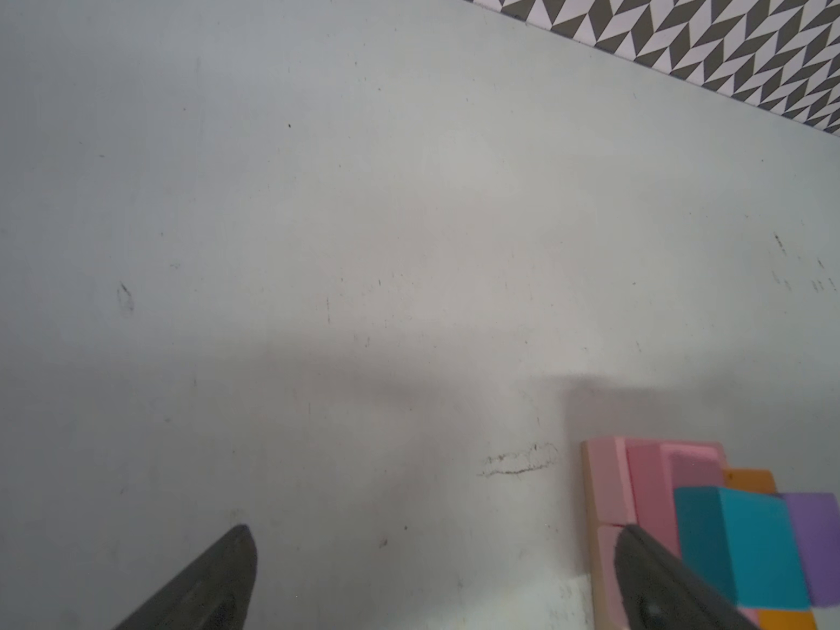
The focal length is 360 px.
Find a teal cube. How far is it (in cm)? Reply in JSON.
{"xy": [735, 532], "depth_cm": 10.8}
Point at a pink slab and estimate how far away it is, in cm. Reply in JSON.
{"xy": [667, 464], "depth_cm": 12.5}
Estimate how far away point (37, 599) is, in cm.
9.2
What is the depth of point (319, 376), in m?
0.135
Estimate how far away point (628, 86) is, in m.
0.302
